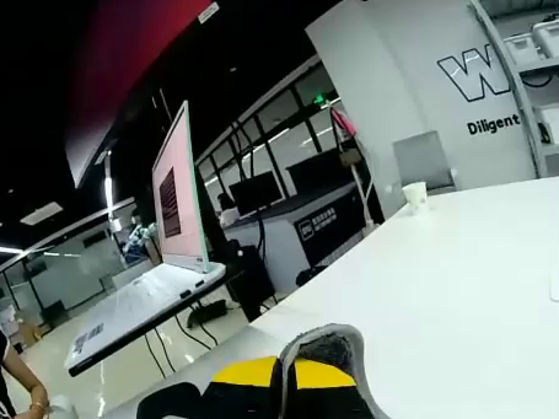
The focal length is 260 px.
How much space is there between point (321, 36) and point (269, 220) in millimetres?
2013

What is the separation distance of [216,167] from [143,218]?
303.6 centimetres

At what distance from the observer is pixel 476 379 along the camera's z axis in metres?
0.14

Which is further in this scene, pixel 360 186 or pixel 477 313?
pixel 360 186

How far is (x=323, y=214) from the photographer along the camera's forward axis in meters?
2.26

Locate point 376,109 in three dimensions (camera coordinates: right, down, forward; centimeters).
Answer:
(90.2, -95.6, 220.7)

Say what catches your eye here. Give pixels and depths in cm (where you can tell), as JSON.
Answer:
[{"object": "grey towel", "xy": [322, 356]}, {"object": "paper cup", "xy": [414, 194], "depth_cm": 66.0}]

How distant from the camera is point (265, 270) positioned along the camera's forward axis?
2.44m

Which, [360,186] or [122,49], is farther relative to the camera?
[360,186]

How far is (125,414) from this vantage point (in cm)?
23.1

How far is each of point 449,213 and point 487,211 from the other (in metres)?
0.12

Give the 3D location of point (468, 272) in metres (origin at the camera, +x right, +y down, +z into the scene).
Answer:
(0.280, 0.083, 0.301)

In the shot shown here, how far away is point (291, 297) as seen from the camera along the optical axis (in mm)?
474

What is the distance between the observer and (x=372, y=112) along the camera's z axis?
2.24m

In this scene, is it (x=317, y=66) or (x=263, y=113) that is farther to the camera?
(x=263, y=113)

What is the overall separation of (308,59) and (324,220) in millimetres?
2427

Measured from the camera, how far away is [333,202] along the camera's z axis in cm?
237.2

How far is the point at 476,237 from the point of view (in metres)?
0.39
